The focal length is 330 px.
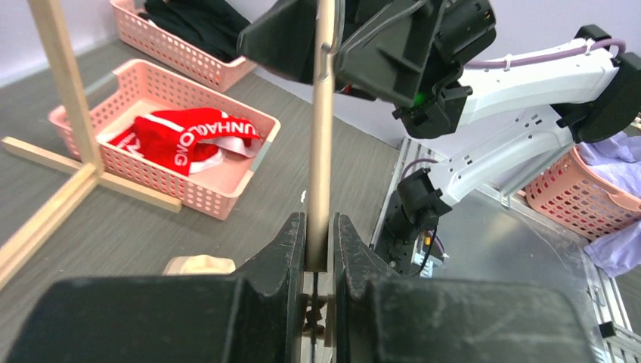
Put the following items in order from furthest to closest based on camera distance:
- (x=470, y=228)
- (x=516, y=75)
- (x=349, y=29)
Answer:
(x=470, y=228) → (x=516, y=75) → (x=349, y=29)

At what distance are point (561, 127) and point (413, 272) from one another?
0.327 metres

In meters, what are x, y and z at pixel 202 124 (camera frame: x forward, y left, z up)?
(0.566, 0.205, 0.103)

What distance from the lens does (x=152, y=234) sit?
49.3 centimetres

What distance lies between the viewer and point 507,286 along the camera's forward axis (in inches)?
1.32

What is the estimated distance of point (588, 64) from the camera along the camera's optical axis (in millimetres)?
366

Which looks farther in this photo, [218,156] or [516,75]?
[218,156]

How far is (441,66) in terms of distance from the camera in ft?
1.063

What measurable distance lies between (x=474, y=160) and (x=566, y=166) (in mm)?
436

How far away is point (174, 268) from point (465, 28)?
437 mm

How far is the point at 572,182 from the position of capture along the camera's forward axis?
75.1 centimetres

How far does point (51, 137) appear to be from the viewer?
0.540m

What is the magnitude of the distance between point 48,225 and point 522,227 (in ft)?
3.068

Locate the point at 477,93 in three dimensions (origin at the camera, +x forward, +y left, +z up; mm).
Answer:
(355, -172, 98)

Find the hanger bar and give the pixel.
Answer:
(323,136)

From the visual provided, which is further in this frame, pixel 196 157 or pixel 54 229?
pixel 196 157

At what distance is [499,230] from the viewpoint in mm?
760

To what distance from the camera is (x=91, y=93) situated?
0.521 metres
